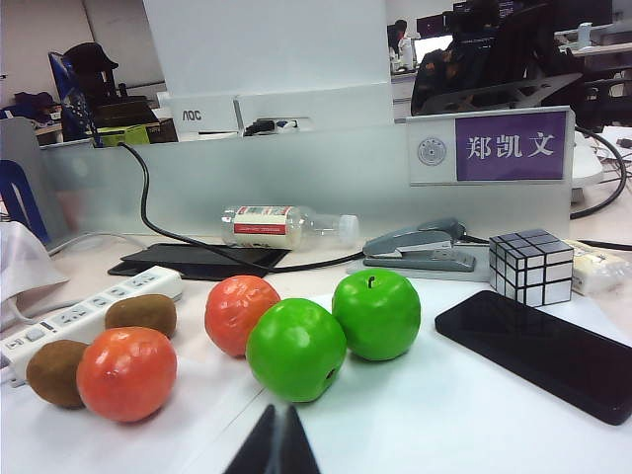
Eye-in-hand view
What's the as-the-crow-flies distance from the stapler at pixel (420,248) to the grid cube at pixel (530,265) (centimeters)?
14.0 cm

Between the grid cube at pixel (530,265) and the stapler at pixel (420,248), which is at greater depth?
the stapler

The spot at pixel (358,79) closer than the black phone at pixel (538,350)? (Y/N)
N

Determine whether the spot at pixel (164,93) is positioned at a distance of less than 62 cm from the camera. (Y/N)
N

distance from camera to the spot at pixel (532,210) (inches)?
22.0 in

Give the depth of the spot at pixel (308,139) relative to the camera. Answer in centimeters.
63.5 cm

